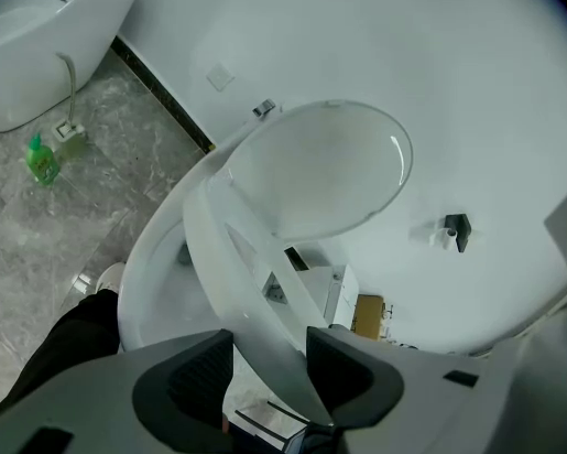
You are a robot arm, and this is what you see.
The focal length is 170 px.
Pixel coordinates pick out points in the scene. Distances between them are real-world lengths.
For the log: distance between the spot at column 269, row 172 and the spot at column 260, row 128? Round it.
Just about 10 centimetres.
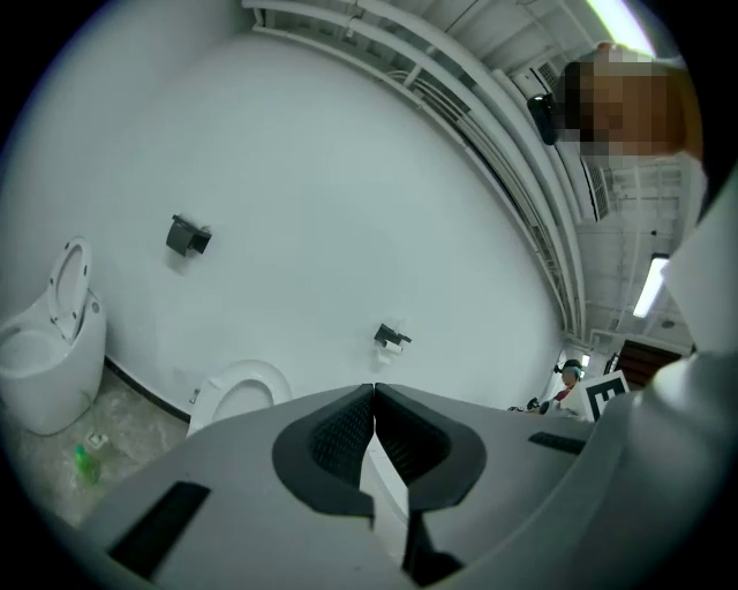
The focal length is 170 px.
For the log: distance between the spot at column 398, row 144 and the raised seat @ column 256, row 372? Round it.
Just about 130 centimetres.
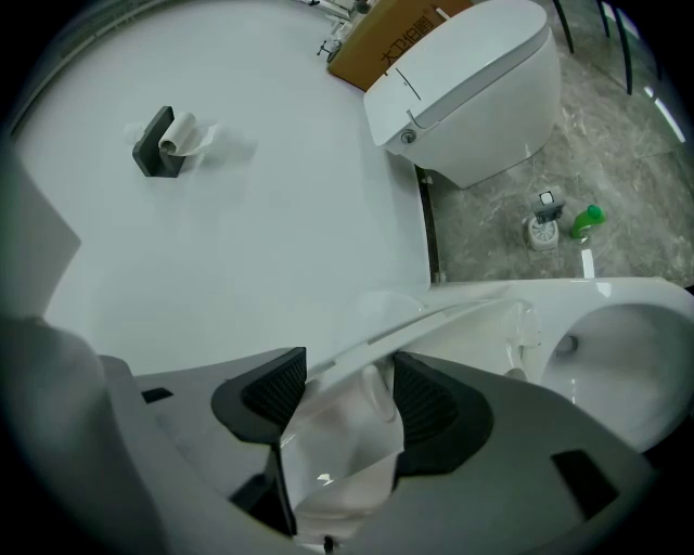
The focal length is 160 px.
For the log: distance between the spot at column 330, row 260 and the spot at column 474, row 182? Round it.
Just about 69 centimetres.
